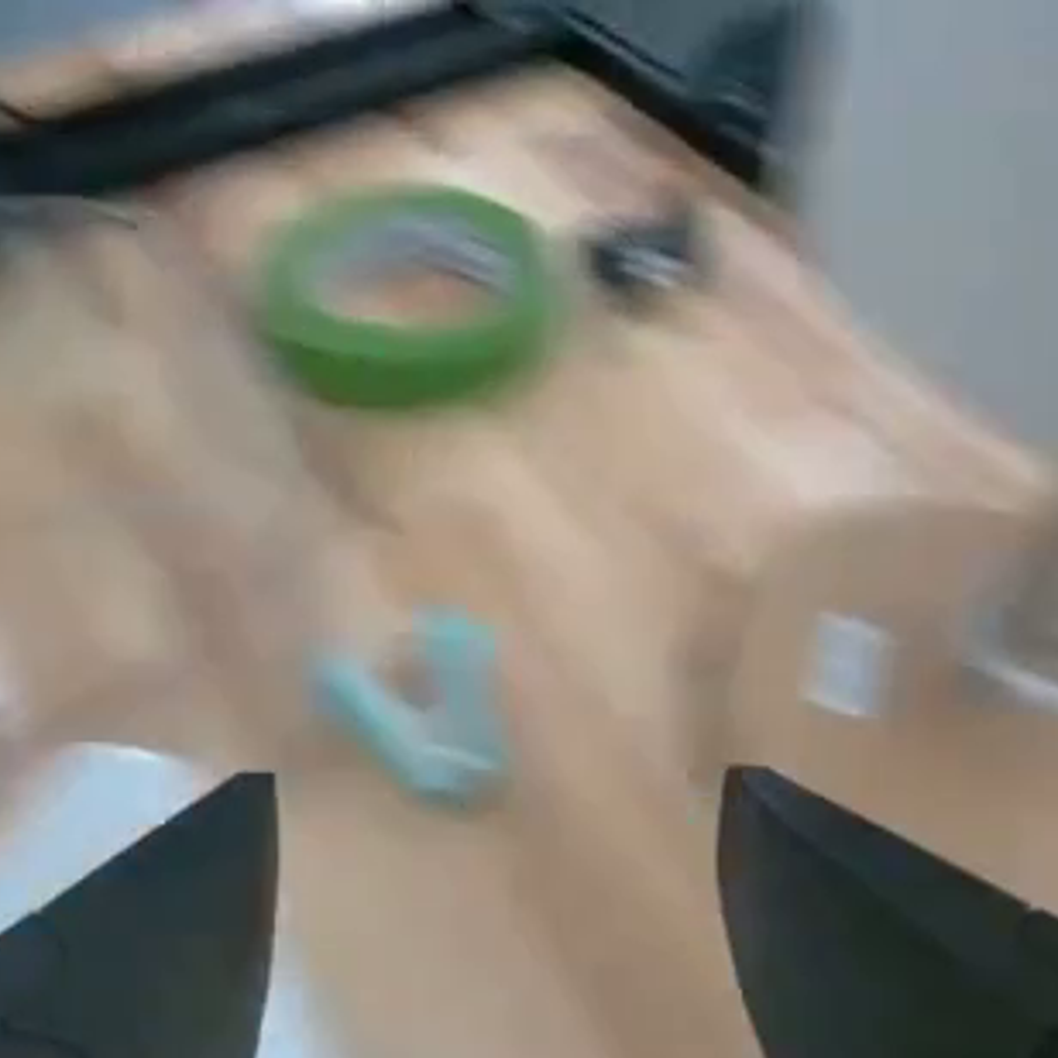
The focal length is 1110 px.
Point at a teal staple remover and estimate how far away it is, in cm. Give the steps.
Location: (417, 723)
Edges: (365, 748), (496, 680)
Size in pixels = √((496 - 365)² + (748 - 680)²) = 148 px
Actual size ≈ 4.6 cm
Distance from the camera = focal length × actual size / size in pixels = 1110 × 4.6 / 148 = 34.5 cm
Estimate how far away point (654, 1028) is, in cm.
27.2
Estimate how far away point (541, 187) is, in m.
0.511
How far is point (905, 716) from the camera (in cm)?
28.2
